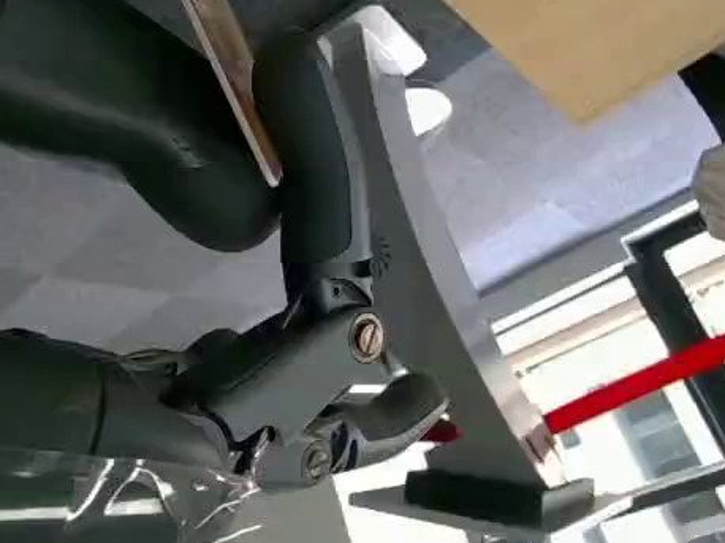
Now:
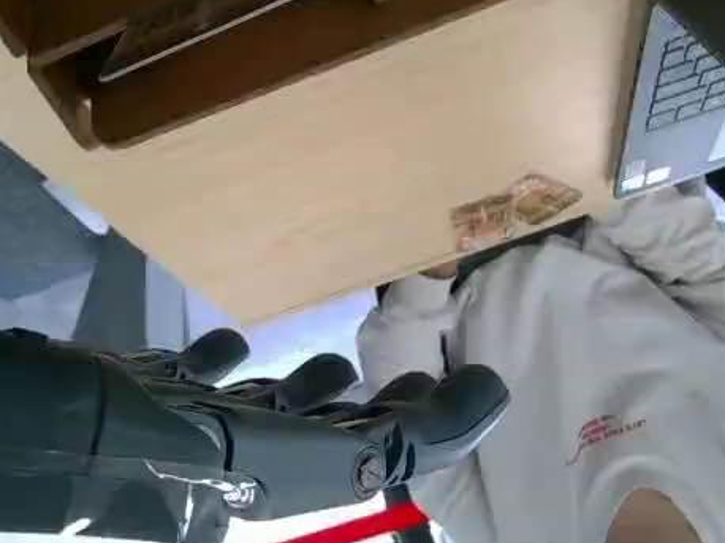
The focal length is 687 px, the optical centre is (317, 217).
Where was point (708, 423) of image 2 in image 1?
out of view
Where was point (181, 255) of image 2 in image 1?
[518, 23]
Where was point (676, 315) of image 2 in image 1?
out of view
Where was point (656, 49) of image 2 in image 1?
out of view
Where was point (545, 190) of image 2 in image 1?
out of view
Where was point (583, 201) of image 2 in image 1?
out of view
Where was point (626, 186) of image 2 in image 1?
out of view
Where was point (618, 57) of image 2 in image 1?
out of view
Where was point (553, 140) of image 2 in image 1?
out of view
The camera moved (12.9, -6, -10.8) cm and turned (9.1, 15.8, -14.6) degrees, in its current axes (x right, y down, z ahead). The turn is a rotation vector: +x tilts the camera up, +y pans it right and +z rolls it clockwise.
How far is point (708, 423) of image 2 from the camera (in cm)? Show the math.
Match in image 1: out of view, so can't triangulate
Estimated depth: about 89.7 cm
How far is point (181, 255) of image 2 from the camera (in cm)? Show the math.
Match in image 1: (518, 23)
Lens distortion: small
With the camera's turn undone = (518, 23) rotated by (-9.1, -15.8, 14.6) degrees = (348, 172)
Disparity in x = 348 - 181 = 167 px
Pixels from centre = 348 - 317 = 31 px
Depth = (focal length * move right - pixels from centre * move ahead) / disparity = (687 * 12.9 - 31 * (-10.8)) / 167 = (8862.3 - (-334.8)) / 167 = 9197.1 / 167 = 55.1 cm
